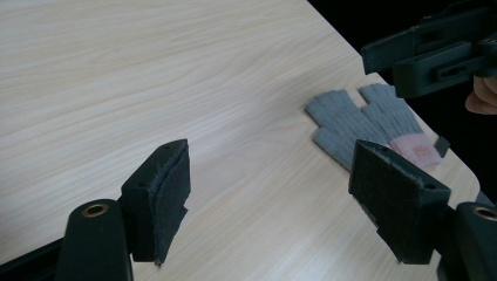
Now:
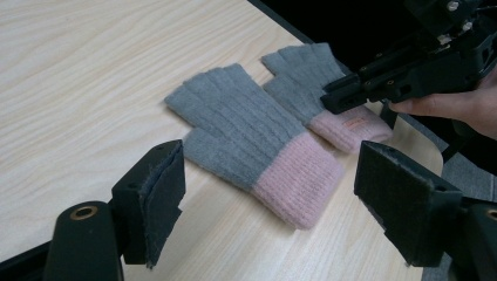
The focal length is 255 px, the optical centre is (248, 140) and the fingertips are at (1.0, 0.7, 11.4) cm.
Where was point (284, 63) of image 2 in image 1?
[374, 95]
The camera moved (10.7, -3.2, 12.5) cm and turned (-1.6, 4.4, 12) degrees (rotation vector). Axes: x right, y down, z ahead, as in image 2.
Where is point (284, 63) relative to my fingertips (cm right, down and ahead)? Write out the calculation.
In image 1: (374, 95)
Lens distortion: small
Without the rotation = (374, 95) rotated by (1.6, -4.4, -12) degrees = (339, 67)
Parallax in x = 339 − 284 = 55 px
Pixels from centre = 339 − 248 = 91 px
Depth = (focal length × move right − pixels from centre × move ahead) / parallax = (255 × 10.7 − 91 × 12.5) / 55 = (2728.5 − 1137.5) / 55 = 1591 / 55 = 28.9 cm
Right of the camera = (x − centre x) × depth / focal length = (284 − 248) × 28.9 / 255 = 4.1 cm
Down from the camera = (y − centre y) × depth / focal length = (63 − 140) × 28.9 / 255 = -8.7 cm
Offset = (right, down, depth) − fingertips = (4.1, -8.7, 28.9) − (1.0, 0.7, 11.4) = (3.1, -9.4, 17.5) cm
Would the fingertips close on that exact spot? no
